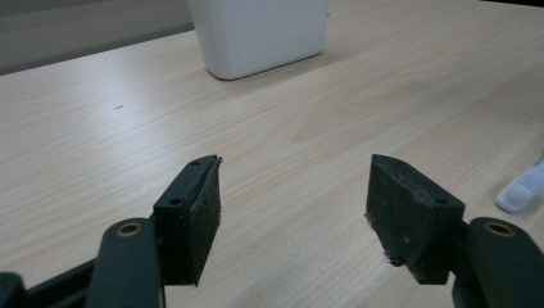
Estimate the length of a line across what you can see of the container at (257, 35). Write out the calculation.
Physical size ≈ 14.2 cm
Edge pixels: (198, 39), (323, 39)
Apparent size = 323 − 198 = 125 px
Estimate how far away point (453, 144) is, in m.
0.197
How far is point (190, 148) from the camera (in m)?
0.209
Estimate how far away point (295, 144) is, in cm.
20.6
